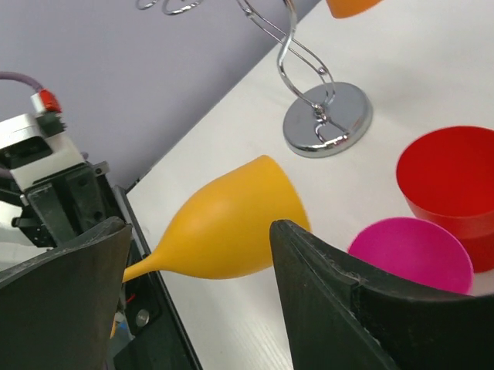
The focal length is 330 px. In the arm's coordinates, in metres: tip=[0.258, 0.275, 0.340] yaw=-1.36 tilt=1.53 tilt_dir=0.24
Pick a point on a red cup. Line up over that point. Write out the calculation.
Red cup: pixel (461, 167)
Spot straight below the gripper: (374, 348)
Offset right in the picture ~ 0.135 m
Offset up in the picture ~ 0.113 m
Picture right, in the arm's axes = (cos(yaw), sin(yaw)) = (cos(-1.36), sin(-1.36)) = (0.209, -0.978)
Picture up, in the arm's axes = (-sin(yaw), cos(yaw)) = (0.978, 0.209)
Move = offset right * picture right + offset up * picture up = 0.135 * (0.209, -0.978) + 0.113 * (0.978, 0.209) = (0.139, -0.108) m
Goal = tip + move = (0.258, 0.275) + (0.139, -0.108) = (0.397, 0.167) m
Length of the move = sqrt(0.139**2 + (-0.108)**2) = 0.176 m
Lined up to begin with (within 0.02 m)? 0.176 >= 0.02, so no
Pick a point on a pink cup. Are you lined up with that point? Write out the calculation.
Pink cup: pixel (404, 244)
Spot straight below the gripper: (374, 348)
Offset right in the picture ~ 0.069 m
Offset up in the picture ~ 0.056 m
Picture right, in the arm's axes = (cos(yaw), sin(yaw)) = (cos(-1.36), sin(-1.36)) = (0.209, -0.978)
Picture up, in the arm's axes = (-sin(yaw), cos(yaw)) = (0.978, 0.209)
Move = offset right * picture right + offset up * picture up = 0.069 * (0.209, -0.978) + 0.056 * (0.978, 0.209) = (0.069, -0.056) m
Goal = tip + move = (0.258, 0.275) + (0.069, -0.056) = (0.327, 0.219) m
Length of the move = sqrt(0.069**2 + (-0.056)**2) = 0.089 m
Lined up (within 0.02 m)? 0.089 >= 0.02, so no
